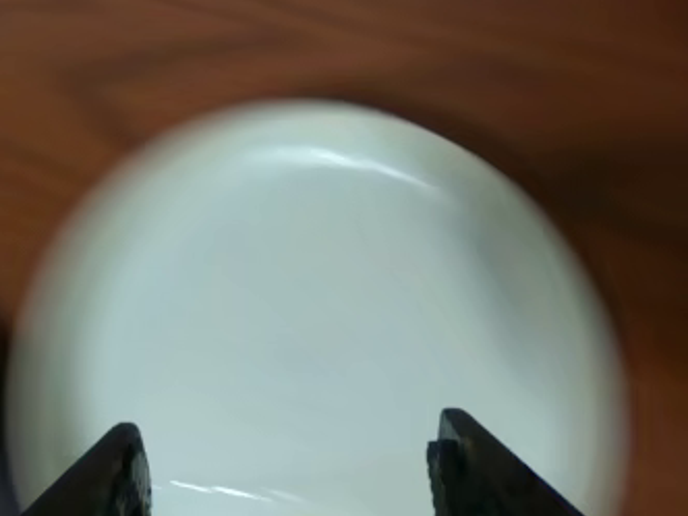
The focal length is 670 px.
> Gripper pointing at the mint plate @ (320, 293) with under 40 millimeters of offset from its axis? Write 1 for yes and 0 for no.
0
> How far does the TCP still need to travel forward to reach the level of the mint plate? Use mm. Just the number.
134
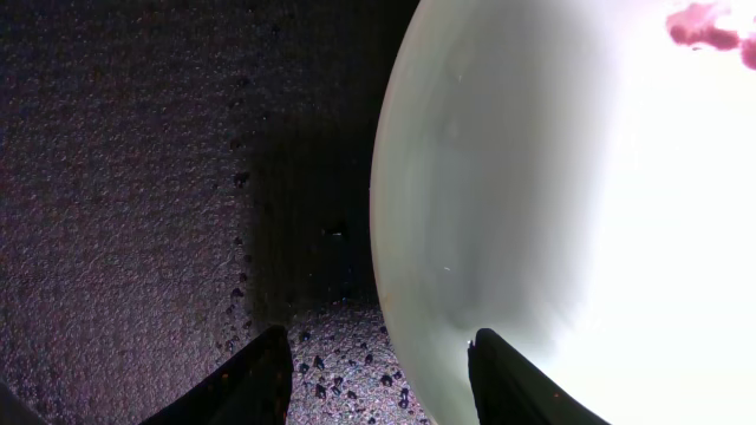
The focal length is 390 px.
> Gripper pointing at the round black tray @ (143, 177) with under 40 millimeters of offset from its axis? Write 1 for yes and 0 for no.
0
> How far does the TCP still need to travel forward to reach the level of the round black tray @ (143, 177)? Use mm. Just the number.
22
